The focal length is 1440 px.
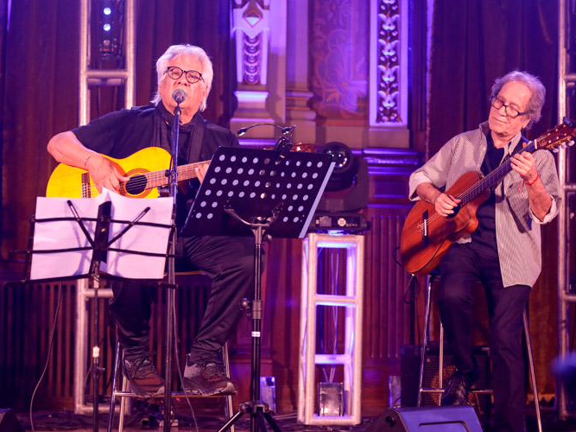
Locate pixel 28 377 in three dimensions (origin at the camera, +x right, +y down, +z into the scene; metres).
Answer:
(-1.47, 0.91, 8.16)

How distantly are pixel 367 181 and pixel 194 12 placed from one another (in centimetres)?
155

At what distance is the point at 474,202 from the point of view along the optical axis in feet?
21.7

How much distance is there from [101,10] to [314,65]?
1.83 metres

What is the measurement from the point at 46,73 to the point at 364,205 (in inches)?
82.3

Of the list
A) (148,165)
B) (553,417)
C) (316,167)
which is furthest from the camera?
(553,417)

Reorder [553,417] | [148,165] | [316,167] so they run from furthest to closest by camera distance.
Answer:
[553,417] → [148,165] → [316,167]

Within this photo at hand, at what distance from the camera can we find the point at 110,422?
19.2 feet

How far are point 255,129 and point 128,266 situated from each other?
3.62m

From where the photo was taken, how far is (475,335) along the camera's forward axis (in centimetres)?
844

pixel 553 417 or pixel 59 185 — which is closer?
pixel 59 185

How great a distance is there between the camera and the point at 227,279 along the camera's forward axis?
6056 millimetres

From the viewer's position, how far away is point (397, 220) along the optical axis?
8.74m

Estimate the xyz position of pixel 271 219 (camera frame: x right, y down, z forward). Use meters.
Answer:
(-0.06, 0.01, 5.38)

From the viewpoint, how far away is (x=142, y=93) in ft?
27.6

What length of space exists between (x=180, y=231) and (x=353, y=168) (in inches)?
64.9

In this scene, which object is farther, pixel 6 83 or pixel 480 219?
pixel 6 83

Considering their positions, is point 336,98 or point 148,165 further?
point 336,98

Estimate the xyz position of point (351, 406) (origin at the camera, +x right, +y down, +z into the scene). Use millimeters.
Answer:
(324, 978, 7401)

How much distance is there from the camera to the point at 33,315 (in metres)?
8.19

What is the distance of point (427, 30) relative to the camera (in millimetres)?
8896

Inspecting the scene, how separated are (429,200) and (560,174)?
1.27 metres

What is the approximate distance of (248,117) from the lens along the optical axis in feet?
28.1
